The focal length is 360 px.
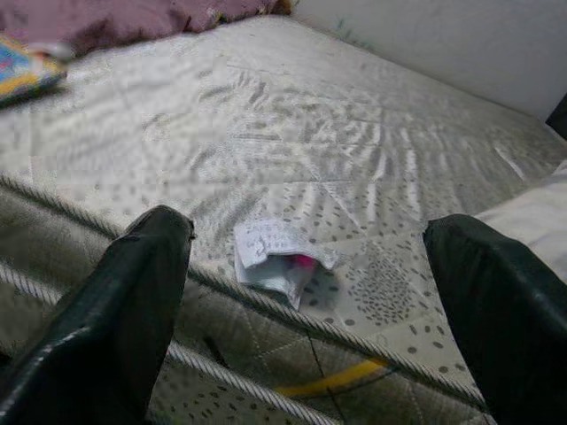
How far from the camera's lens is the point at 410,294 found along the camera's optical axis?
330mm

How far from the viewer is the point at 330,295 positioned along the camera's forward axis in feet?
0.979

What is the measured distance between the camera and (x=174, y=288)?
0.086m

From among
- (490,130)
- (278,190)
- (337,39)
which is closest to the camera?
(278,190)

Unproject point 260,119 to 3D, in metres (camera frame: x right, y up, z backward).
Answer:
(-0.034, 0.136, -0.542)

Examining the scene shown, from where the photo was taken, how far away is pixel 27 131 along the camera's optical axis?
35.1cm

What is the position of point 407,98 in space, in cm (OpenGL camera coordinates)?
(32.7, 29.3, -94.6)

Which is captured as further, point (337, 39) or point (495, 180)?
point (337, 39)

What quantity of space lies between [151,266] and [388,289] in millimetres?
291

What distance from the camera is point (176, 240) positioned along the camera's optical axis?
0.087m

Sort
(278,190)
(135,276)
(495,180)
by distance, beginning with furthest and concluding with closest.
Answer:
(495,180)
(278,190)
(135,276)

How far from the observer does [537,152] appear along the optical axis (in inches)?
36.86

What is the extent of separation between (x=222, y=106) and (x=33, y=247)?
330 millimetres

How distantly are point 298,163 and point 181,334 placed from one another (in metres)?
0.264

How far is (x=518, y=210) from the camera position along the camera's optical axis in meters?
0.387

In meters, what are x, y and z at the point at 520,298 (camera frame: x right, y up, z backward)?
(0.042, -0.016, -0.064)

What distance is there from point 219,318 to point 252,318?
2.5cm

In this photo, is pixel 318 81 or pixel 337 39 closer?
pixel 318 81

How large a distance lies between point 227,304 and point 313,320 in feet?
0.215

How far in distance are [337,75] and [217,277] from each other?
0.757 m

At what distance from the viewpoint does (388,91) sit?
37.02 inches

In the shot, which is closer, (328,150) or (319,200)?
(319,200)

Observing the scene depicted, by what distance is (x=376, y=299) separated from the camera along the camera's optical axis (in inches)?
12.27
